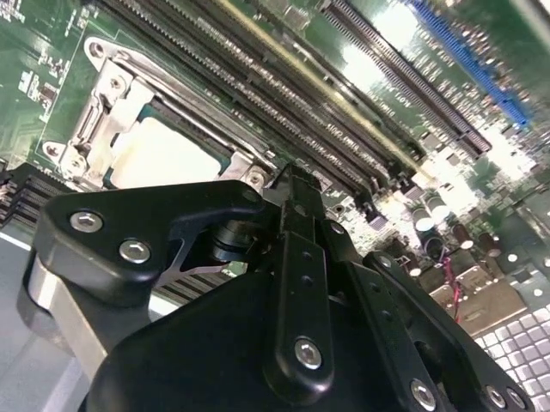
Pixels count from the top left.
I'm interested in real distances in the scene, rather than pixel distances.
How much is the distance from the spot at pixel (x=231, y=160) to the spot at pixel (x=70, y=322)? 9.7 cm
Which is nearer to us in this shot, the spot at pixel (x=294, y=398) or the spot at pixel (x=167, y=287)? the spot at pixel (x=294, y=398)
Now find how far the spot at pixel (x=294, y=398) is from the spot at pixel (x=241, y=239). 5.9 cm
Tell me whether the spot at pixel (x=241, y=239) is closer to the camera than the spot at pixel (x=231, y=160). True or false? true
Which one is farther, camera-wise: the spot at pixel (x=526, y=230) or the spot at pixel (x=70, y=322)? the spot at pixel (x=526, y=230)
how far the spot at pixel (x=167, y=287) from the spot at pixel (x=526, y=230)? 19.8 cm
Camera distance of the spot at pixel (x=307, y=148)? 15.2 cm
